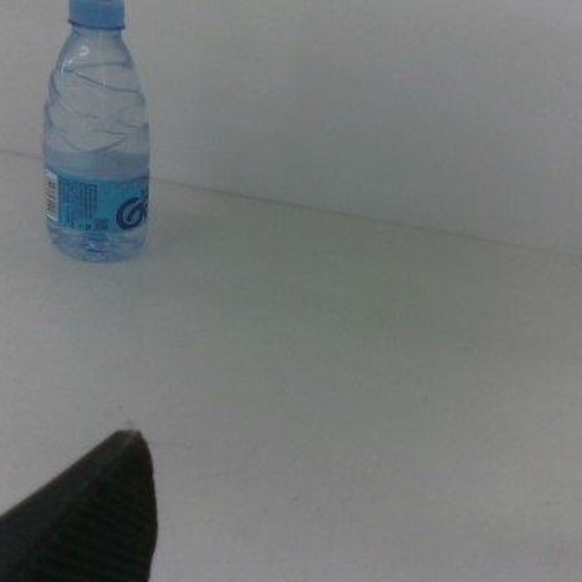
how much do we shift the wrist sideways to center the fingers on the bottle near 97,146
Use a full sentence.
Relative to the jaws, the side-to-side position of the bottle near 97,146 is 0.161 metres left.
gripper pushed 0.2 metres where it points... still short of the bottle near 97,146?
yes
